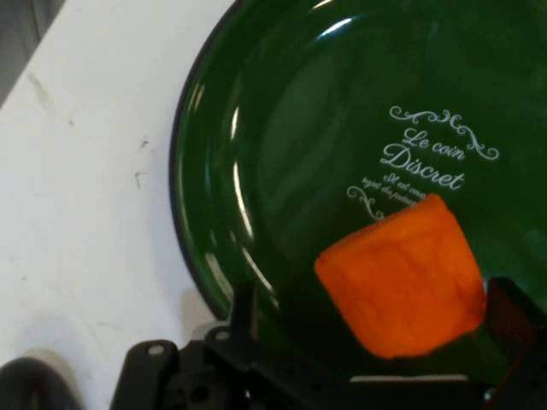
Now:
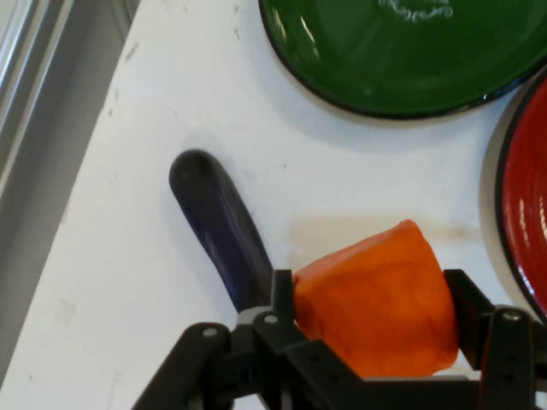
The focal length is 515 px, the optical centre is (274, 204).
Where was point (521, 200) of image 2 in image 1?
out of view
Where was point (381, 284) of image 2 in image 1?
moved
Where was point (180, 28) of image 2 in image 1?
[57, 151]
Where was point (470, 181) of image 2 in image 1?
out of view
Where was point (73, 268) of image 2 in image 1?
out of view
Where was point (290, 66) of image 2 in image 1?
[197, 276]
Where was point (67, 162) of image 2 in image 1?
out of view
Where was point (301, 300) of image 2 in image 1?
moved
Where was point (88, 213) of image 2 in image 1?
out of view
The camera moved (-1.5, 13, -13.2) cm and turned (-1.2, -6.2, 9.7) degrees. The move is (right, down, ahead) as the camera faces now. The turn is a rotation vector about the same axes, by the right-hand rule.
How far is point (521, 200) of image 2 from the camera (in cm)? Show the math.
In image 1: out of view, so can't triangulate
Depth by eye ≈ 33.0 cm
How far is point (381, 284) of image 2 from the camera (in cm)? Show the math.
In image 1: it moved, so can't triangulate
Depth by eye ≈ 16.8 cm
